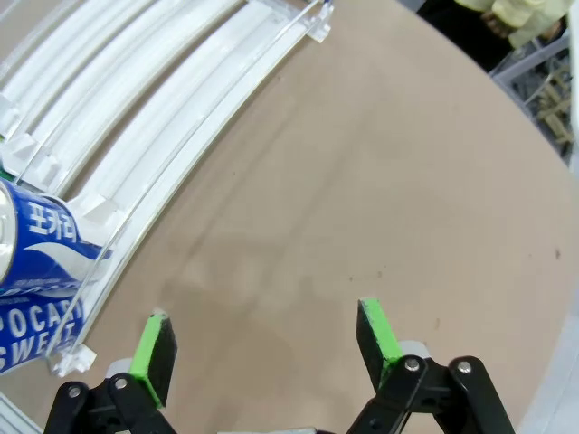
The Pocari Sweat can at pixel (36, 262) appears at a camera distance of 113 mm.
The point at (393, 241) lies at roughly 281 mm from the camera.
Comparing the point at (137, 74) and the point at (344, 112), the more distant object is the point at (344, 112).
The image puts the point at (257, 318) at a depth of 246 mm.
From where the picture was taken, the point at (488, 206) is about 313 mm away.
In the real scene, the point at (344, 112) and the Pocari Sweat can at pixel (36, 262) are separated by 264 mm, point to point.
The estimated depth of the point at (414, 43) from the camera is 322 mm.
